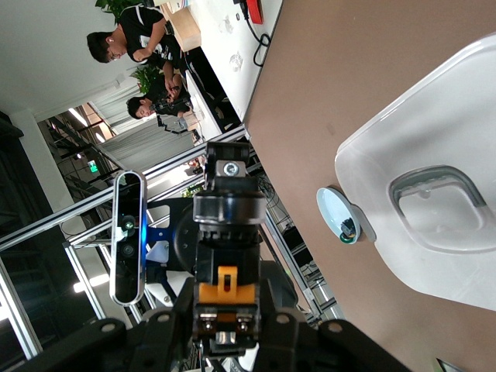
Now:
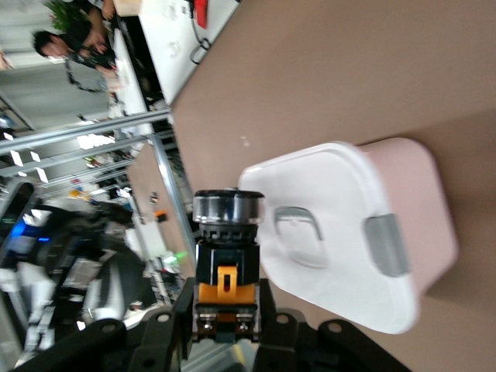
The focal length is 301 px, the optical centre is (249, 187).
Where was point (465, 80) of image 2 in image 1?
out of view
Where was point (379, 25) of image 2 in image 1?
out of view
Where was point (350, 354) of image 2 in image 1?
on the gripper
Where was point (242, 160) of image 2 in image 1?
[330, 150]
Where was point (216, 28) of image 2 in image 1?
[273, 16]
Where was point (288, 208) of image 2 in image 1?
[412, 175]
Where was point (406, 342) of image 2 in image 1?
out of view
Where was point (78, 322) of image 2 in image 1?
hidden
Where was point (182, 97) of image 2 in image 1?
[253, 106]
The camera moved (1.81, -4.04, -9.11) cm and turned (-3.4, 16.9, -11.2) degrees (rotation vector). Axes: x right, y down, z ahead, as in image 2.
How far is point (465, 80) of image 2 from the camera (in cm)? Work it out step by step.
In image 1: out of view, so can't triangulate
Depth by eye ≈ 33.2 cm
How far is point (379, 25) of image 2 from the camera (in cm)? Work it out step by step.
In image 1: out of view, so can't triangulate
Depth by eye ≈ 40.0 cm
